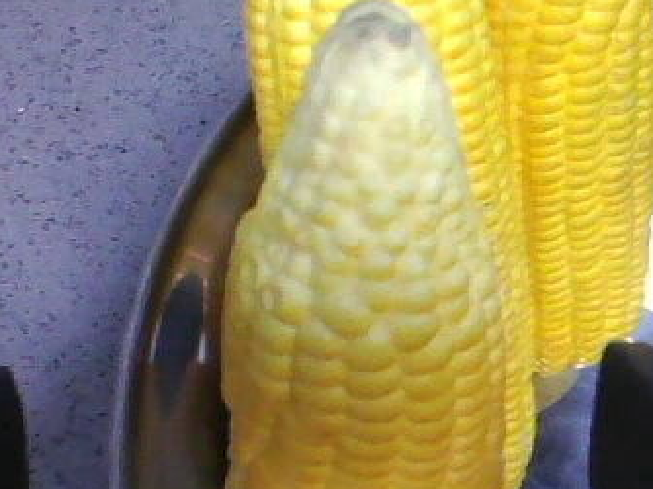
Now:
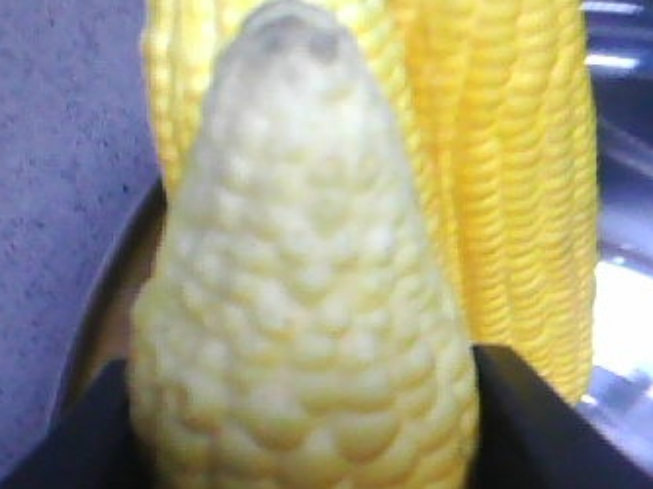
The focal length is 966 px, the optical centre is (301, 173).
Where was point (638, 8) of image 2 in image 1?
out of view
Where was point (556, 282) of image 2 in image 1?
[613, 216]
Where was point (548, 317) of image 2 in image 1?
[603, 249]
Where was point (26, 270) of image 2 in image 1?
[110, 193]
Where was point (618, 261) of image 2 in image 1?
out of view
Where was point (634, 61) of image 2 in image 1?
out of view
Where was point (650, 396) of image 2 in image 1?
out of view
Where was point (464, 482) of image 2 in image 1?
on the gripper
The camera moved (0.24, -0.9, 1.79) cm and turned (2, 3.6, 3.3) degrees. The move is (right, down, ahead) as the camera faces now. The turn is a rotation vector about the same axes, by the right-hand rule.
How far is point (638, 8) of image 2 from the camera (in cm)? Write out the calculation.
Same point in image 1: out of view, so can't triangulate
Estimated depth: about 23.7 cm
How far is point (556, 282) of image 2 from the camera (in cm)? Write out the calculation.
Same point in image 1: (613, 216)
Lens distortion: small
Without the rotation = (613, 216) rotated by (-2, -3.6, -3.3) degrees = (551, 233)
Disparity in y = 233 - 282 = -49 px
Pixels from centre = 233 - 173 = 60 px
Depth = (focal length * move down - pixels from centre * move ahead) / disparity = (966 * (-0.9) - 60 * 1.79) / (-49) = (-869.4 - 107.4) / (-49) = -976.8 / (-49) = 19.9 cm
